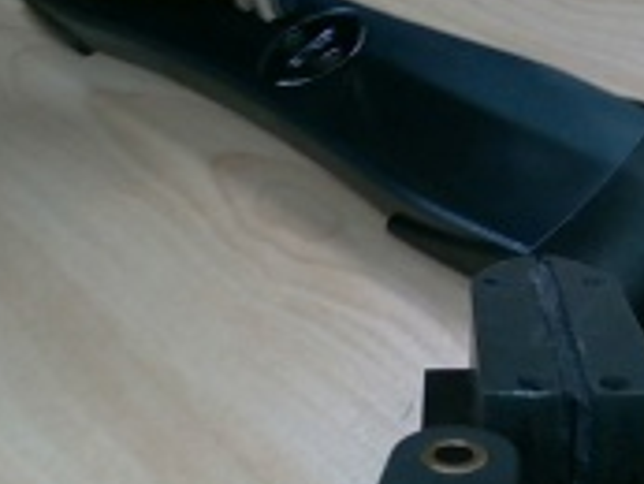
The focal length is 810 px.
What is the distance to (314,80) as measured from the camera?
0.193 m

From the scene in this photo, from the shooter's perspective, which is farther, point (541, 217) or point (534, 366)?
point (541, 217)

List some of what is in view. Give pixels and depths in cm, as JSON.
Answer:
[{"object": "stapler", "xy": [426, 135], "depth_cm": 17.0}]

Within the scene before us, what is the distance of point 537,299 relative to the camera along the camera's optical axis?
8.8 centimetres

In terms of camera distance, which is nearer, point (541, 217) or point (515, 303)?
point (515, 303)

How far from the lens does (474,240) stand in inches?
5.94

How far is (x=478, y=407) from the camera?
7.5cm

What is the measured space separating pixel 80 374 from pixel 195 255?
0.114 ft

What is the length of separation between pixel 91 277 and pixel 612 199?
0.118m

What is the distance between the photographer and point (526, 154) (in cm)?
15.7

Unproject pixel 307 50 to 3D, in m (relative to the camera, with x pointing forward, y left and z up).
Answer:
(0.199, 0.003, 0.046)

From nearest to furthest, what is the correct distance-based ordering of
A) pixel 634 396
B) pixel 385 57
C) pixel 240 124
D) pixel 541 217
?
pixel 634 396 → pixel 541 217 → pixel 385 57 → pixel 240 124

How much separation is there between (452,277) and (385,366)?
0.077 ft

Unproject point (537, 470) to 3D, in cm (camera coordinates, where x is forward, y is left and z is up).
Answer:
(7.2, -2.0, -2.1)

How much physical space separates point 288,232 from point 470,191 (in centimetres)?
4.8

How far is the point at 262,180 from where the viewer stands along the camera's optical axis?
20.0cm

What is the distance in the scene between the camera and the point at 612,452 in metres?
0.070

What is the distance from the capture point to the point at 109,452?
0.163 meters
